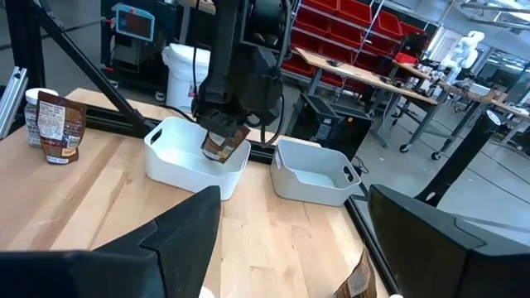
* **lateral gap from the jaws to the small brown packet seen at (x=222, y=144) (inches; use signs: + is right):** -3.9
* **remaining stroke from fingertips to the small brown packet seen at (x=222, y=144) (inches):** 16.2
